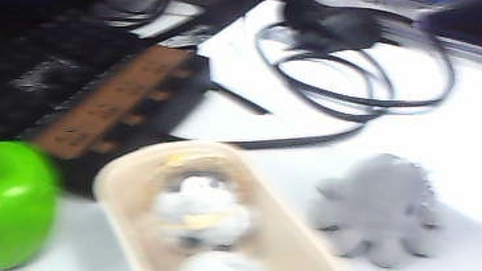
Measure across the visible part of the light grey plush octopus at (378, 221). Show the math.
True size ≈ 7.4 cm
Opposite edges: (358, 165), (394, 267)
Size in the image = √((394 - 358)² + (267 - 165)²) = 108 px
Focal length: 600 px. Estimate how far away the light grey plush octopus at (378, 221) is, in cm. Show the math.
Depth = focal length · true size / size in the image = 600 · 7.4 / 108 = 41.1 cm
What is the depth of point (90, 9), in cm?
77.0
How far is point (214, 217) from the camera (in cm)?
38.7
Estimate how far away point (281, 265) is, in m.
0.39
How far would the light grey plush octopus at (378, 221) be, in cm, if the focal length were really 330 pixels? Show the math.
Depth = focal length · true size / size in the image = 330 · 7.4 / 108 = 22.6 cm
